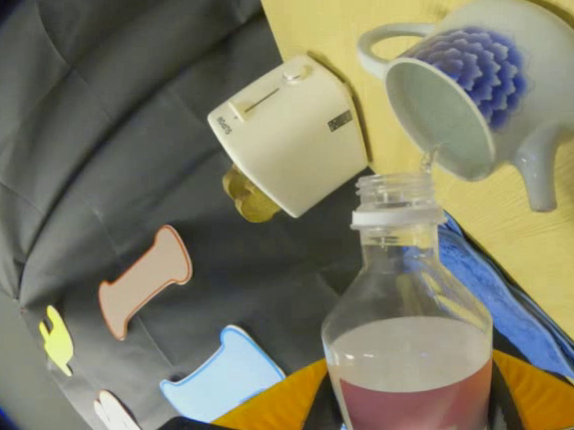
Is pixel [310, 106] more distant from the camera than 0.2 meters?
yes
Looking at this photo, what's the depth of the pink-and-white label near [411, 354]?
0.077 meters
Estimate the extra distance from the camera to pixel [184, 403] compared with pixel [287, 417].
0.444 meters
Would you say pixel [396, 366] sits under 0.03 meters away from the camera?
no
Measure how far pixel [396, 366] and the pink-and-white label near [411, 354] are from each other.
0.006 meters
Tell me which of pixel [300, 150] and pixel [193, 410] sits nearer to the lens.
pixel [300, 150]
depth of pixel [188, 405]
0.527 meters
